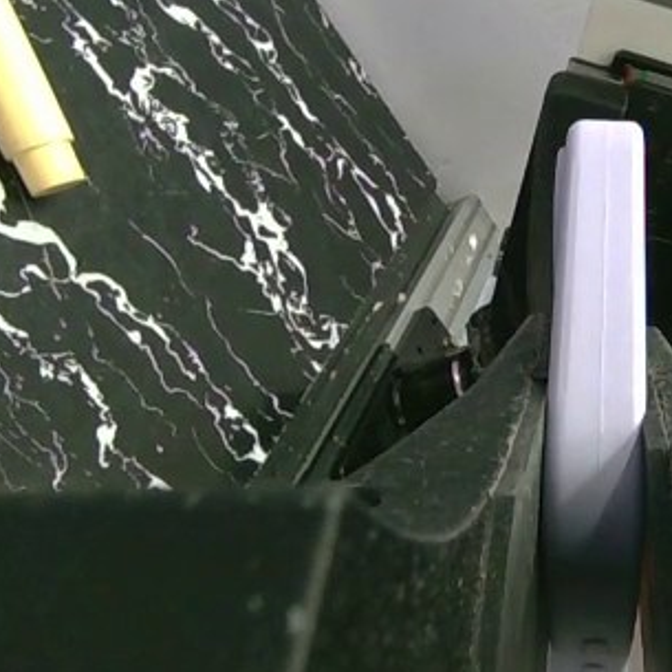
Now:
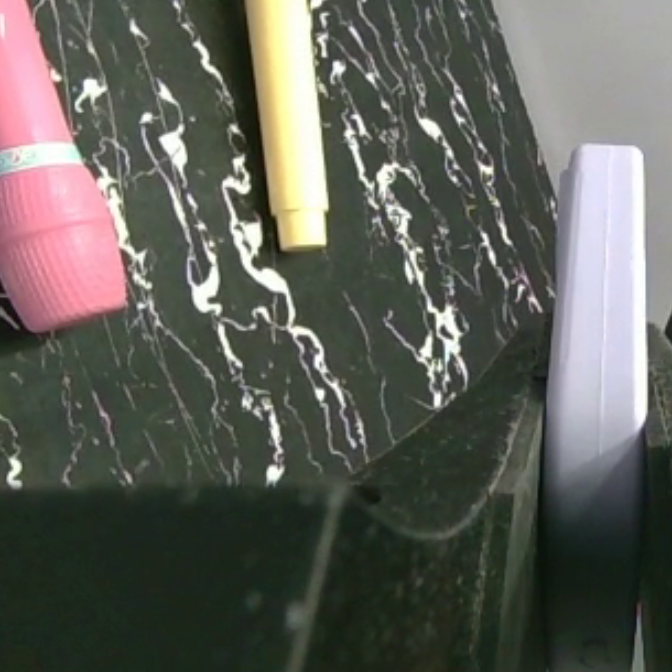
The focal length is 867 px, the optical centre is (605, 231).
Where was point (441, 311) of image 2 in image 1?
[255, 212]
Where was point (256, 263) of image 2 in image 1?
[6, 219]
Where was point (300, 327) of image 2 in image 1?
[87, 273]
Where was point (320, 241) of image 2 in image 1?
[78, 174]
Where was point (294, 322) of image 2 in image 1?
[77, 271]
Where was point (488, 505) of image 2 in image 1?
on the gripper
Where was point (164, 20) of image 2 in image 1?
out of view
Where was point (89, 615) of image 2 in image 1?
on the gripper
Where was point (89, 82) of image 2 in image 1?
out of view
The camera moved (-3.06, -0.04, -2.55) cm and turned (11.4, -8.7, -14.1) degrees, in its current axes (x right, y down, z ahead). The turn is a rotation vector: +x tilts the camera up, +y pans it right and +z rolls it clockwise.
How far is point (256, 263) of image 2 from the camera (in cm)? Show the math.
In image 1: (6, 219)
Lens distortion: too large to triangulate
Estimated depth ~ 46.9 cm
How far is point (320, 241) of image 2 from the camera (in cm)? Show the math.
In image 1: (78, 174)
Lens distortion: too large to triangulate
Estimated depth ~ 48.6 cm
